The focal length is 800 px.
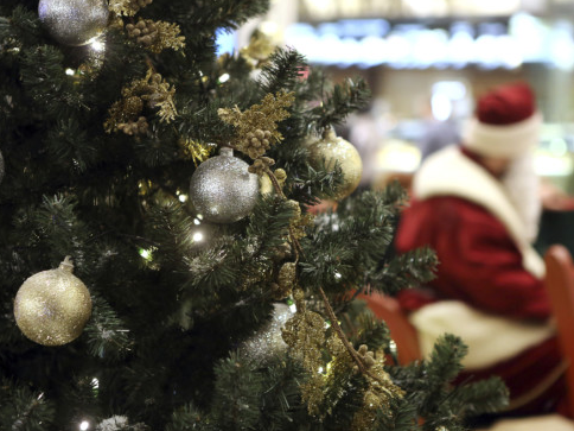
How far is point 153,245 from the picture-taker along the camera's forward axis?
43.9 inches

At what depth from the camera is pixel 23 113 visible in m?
1.16

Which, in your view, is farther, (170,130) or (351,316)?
(351,316)

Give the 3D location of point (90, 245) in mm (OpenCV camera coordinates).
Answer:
(-257, 39, 1063)

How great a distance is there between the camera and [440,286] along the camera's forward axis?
135 inches

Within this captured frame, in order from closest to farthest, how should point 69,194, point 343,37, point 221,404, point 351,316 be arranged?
point 221,404 < point 69,194 < point 351,316 < point 343,37

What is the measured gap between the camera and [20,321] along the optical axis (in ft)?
3.21

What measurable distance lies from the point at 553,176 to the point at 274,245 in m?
8.84

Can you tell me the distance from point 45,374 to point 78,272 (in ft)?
0.82

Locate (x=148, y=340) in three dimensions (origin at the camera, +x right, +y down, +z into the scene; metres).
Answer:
(-0.20, 0.18, 1.16)

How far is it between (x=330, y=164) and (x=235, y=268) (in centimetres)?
23

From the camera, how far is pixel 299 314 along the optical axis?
109cm

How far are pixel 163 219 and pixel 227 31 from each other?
0.36 metres

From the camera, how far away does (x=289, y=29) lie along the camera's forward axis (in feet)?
17.5

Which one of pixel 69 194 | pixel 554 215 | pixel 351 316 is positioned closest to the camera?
pixel 69 194

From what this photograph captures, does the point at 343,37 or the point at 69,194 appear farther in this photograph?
the point at 343,37

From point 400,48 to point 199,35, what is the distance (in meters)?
10.8

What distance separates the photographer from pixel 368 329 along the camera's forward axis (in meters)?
1.25

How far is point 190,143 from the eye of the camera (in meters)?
1.09

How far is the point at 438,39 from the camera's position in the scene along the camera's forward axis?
11.3 meters

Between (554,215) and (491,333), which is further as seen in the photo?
(554,215)

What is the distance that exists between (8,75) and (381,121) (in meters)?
9.46

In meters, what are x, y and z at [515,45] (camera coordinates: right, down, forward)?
(3.05, -2.27, 10.64)
